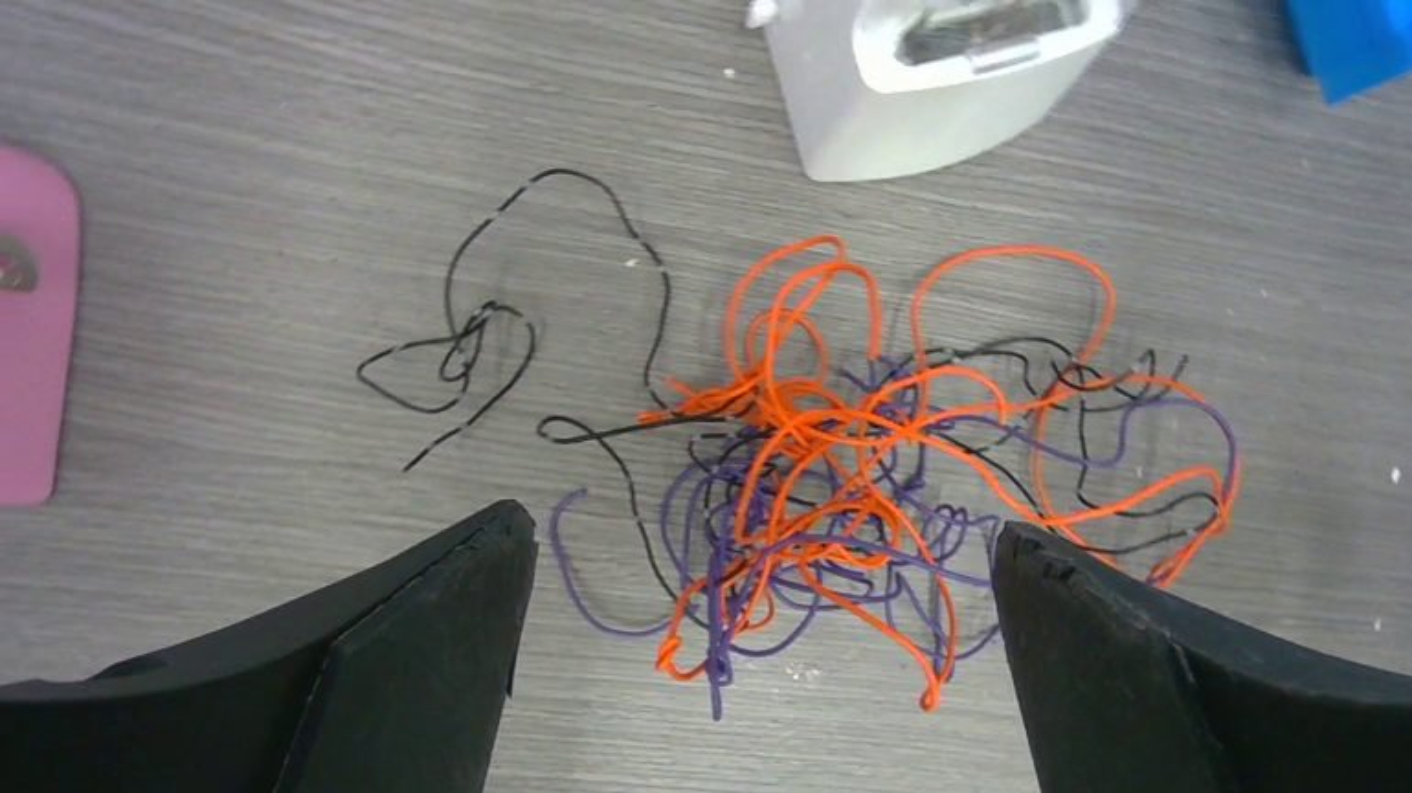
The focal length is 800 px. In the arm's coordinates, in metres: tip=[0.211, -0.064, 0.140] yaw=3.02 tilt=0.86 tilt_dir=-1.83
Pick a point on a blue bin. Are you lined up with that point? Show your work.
Blue bin: pixel (1365, 37)
Where the gripper would land if lowered straight down: (708, 486)
Error right in the image ~ 0.210 m
Error up in the image ~ 0.148 m
Image right, in the arm's axes = (cos(yaw), sin(yaw)) = (cos(3.02), sin(3.02)) = (-0.993, 0.121)
Image up, in the arm's axes = (-sin(yaw), cos(yaw)) = (-0.121, -0.993)
Move = error right * image right + error up * image up = 0.210 * (-0.993, 0.121) + 0.148 * (-0.121, -0.993) = (-0.226, -0.122) m
New position = tip + move = (0.211, -0.064) + (-0.226, -0.122) = (-0.015, -0.186) m
Length of the move = sqrt((-0.226)**2 + (-0.122)**2) = 0.257 m
Lined up (within 0.02 m)? 0.257 >= 0.02, so no
